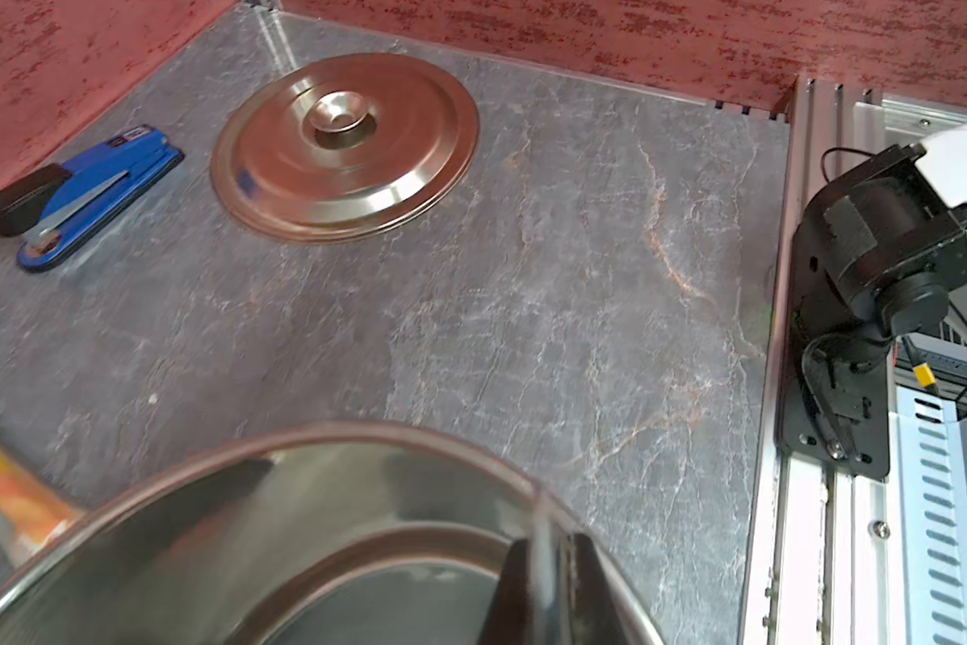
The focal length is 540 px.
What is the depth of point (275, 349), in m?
0.42
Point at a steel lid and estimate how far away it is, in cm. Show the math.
Pixel: (350, 141)
Edge pixels: (212, 180), (477, 114)
Span in the image = sqrt((477 - 212)^2 + (180 - 114)^2) = 273 px
True span ≈ 26.3 cm
Depth = focal length * true span / span in the image = 540 * 26.3 / 273 = 52.0 cm
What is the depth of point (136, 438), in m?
0.38
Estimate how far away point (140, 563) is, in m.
0.22
